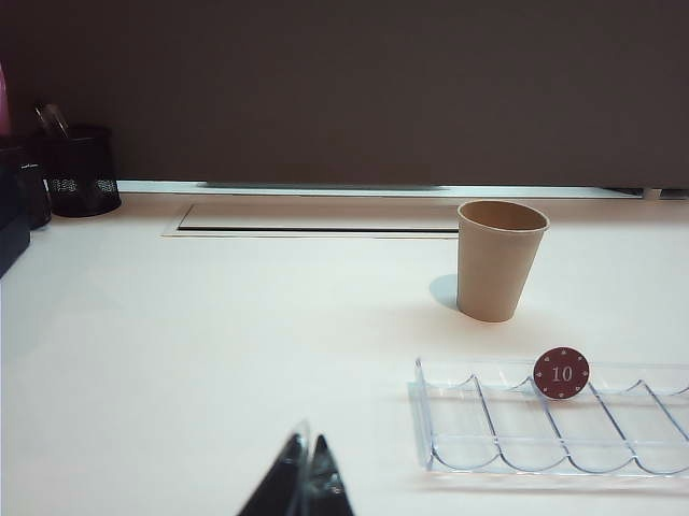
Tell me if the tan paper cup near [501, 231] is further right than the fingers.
yes
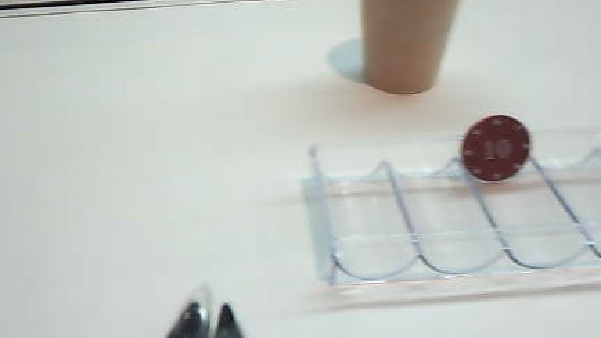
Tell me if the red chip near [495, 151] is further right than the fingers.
yes
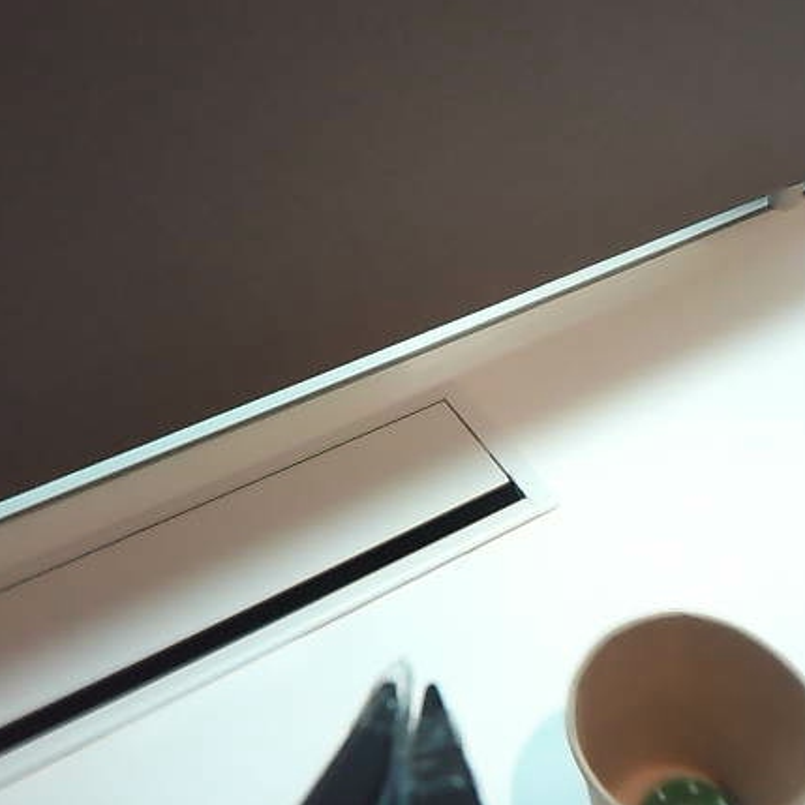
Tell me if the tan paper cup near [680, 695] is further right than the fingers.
yes
